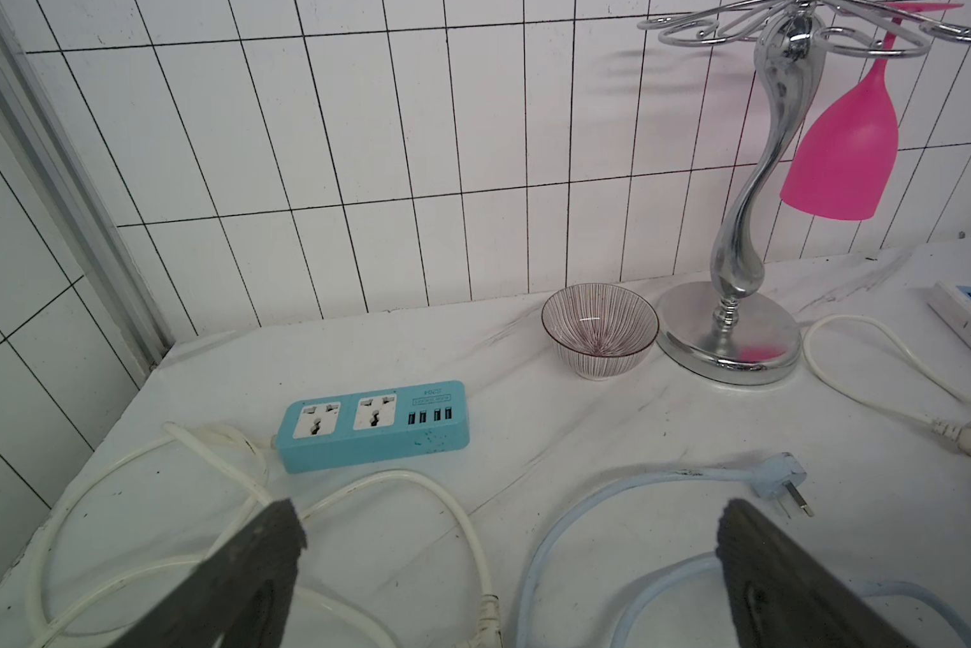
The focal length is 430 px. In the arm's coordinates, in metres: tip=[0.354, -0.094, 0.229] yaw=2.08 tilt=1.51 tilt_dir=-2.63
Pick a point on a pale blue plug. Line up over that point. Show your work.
Pale blue plug: at (780, 476)
Going straight down, the gripper lands: below the image
Error right in the image ≈ 0.213 m
Error up in the image ≈ 0.157 m
Image right, in the arm's axes = (cos(yaw), sin(yaw)) = (cos(2.08), sin(2.08)) = (-0.487, 0.873)
Image up, in the arm's axes = (-sin(yaw), cos(yaw)) = (-0.873, -0.487)
Move = error right * image right + error up * image up = 0.213 * (-0.487, 0.873) + 0.157 * (-0.873, -0.487) = (-0.241, 0.109) m
Target = tip + move = (0.354, -0.094) + (-0.241, 0.109) = (0.113, 0.015) m
Distance to move = sqrt((-0.241)^2 + 0.109^2) = 0.265 m
Lined up before moving (within 0.02 m)? 0.265 >= 0.02, so no
